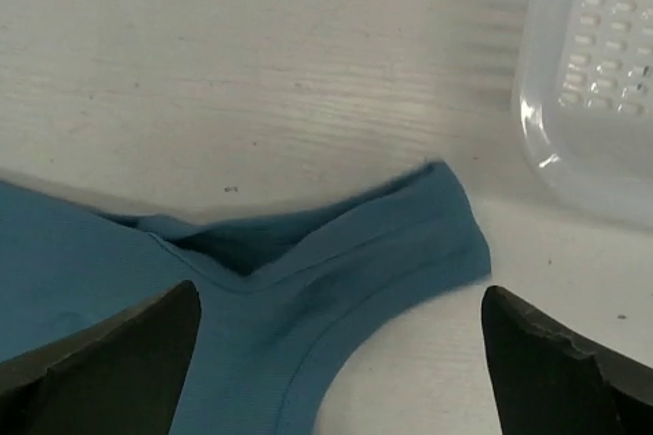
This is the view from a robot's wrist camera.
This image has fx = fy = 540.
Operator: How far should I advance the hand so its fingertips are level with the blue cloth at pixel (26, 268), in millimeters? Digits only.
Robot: 90
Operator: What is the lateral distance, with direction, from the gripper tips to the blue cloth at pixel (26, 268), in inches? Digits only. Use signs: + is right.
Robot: -7.1
